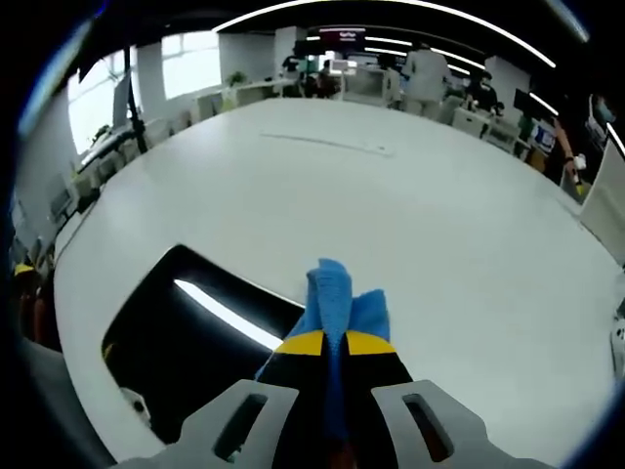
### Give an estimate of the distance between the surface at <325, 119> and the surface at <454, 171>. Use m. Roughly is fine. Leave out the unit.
0.38

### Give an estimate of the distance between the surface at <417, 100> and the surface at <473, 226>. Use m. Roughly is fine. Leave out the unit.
2.10

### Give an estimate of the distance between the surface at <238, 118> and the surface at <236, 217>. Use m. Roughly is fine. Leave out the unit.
0.58

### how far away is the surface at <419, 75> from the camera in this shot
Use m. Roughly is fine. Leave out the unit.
1.39

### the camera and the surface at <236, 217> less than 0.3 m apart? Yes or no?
yes

